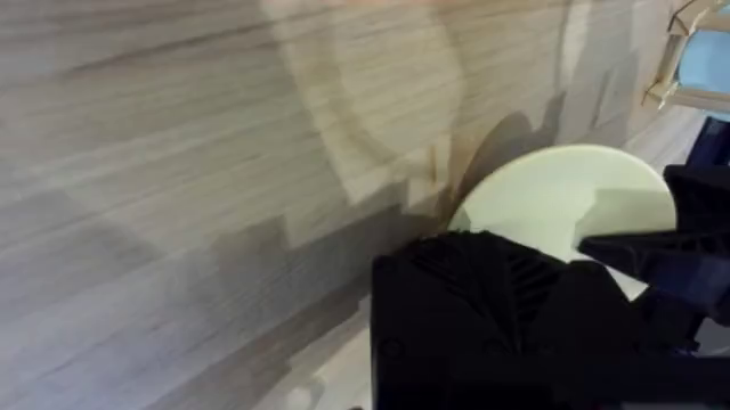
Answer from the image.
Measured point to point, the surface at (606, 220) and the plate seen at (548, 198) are three centimetres apart.
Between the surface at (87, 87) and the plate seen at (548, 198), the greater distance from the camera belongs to the plate seen at (548, 198).
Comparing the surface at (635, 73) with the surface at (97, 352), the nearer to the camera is the surface at (97, 352).
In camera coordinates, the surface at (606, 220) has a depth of twenty-one centimetres.
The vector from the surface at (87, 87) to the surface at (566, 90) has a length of twenty-five centimetres.
